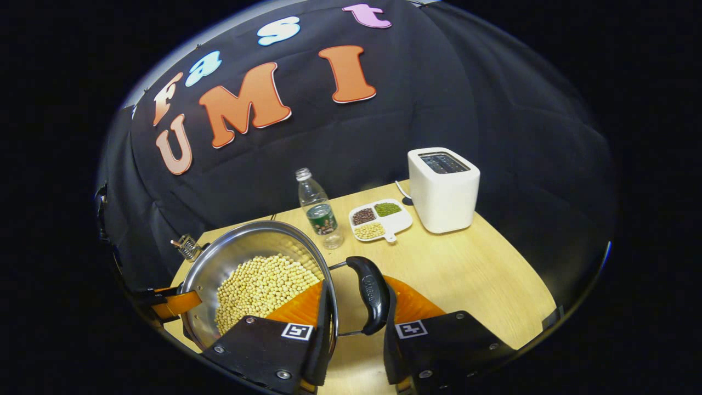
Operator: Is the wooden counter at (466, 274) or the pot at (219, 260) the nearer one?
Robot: the pot
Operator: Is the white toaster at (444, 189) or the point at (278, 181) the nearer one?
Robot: the white toaster at (444, 189)
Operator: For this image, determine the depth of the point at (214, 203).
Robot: about 63.2 cm
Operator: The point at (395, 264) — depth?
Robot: about 33.1 cm
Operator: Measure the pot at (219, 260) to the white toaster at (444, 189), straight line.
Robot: about 41.5 cm
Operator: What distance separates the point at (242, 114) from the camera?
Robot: about 46.8 cm
